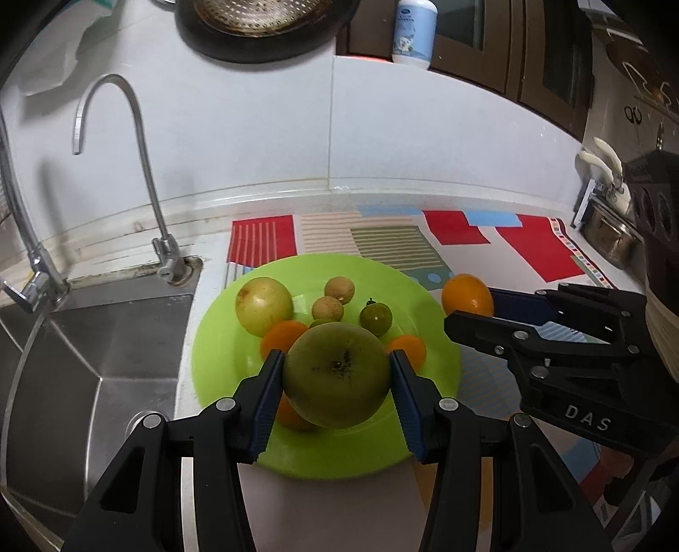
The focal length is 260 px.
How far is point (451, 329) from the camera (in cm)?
13.3
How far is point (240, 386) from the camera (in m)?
0.091
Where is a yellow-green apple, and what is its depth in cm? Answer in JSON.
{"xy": [263, 305], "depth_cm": 19.3}
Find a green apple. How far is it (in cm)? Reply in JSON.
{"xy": [337, 375], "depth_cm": 9.8}
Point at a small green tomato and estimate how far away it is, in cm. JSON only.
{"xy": [376, 317], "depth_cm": 21.6}
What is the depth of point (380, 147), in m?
0.344
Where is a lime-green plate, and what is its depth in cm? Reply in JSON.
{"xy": [221, 356], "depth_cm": 19.0}
